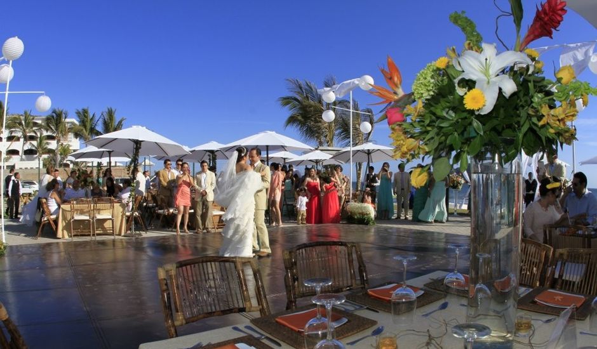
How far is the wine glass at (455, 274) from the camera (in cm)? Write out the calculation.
Opposite edges: (458, 244), (454, 287)
Physical span ~ 24.4 cm
Span in the image = sqrt((458 - 454)**2 + (287 - 244)**2) = 43 px
Focal length ~ 450 px
Distance from the camera = focal length * physical span / span in the image = 450 * 24.4 / 43 = 255.3 cm
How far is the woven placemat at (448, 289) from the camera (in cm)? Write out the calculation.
Opposite edges: (425, 284), (468, 292)
Physical span ~ 26.1 cm
Span in the image = sqrt((468 - 425)**2 + (292 - 284)**2) = 44 px
Distance from the camera = focal length * physical span / span in the image = 450 * 26.1 / 44 = 266.9 cm
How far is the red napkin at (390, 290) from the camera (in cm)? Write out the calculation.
Opposite edges: (368, 295), (420, 288)
Physical span ~ 29.7 cm
Span in the image = sqrt((420 - 368)**2 + (295 - 288)**2) = 52 px
Distance from the camera = focal length * physical span / span in the image = 450 * 29.7 / 52 = 257.0 cm
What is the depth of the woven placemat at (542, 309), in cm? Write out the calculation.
Opposite edges: (518, 299), (589, 310)
Physical span ~ 37.3 cm
Span in the image = sqrt((589 - 518)**2 + (310 - 299)**2) = 72 px
Distance from the camera = focal length * physical span / span in the image = 450 * 37.3 / 72 = 233.1 cm
